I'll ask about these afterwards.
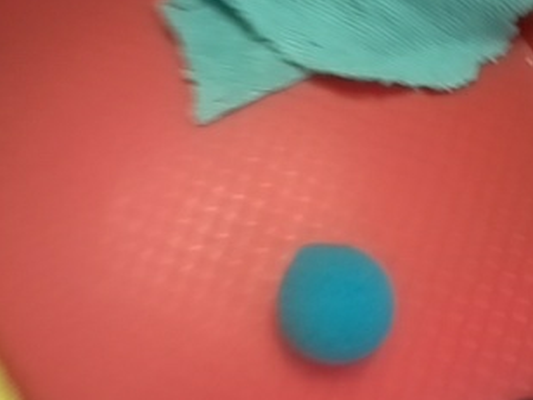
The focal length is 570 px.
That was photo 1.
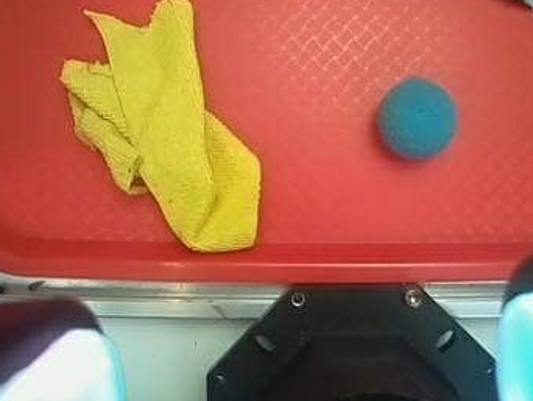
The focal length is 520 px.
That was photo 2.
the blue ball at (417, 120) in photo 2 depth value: 10 inches
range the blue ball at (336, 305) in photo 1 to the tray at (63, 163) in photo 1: 5 inches
